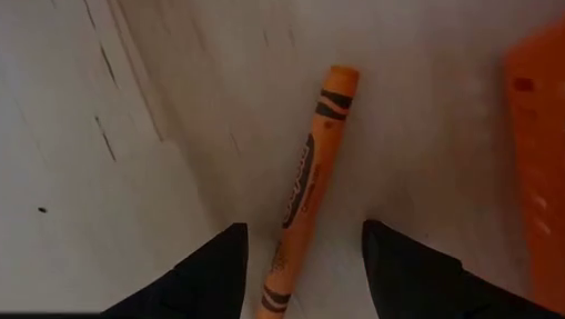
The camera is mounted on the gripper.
Pixel (177, 189) has a depth from the camera of 107 millimeters.
From where the picture was taken, pixel (295, 229) is about 101 millimeters away.
Pixel (91, 5) is at a depth of 98 millimeters.
The range from the camera to pixel (252, 19) is 95 millimeters.
From the viewpoint of this photo, pixel (106, 61) is 101 millimeters away.
Along the camera's viewing axis, pixel (431, 133) is 98 millimeters out.
From the look of it, pixel (547, 206) is 86 millimeters from the camera.
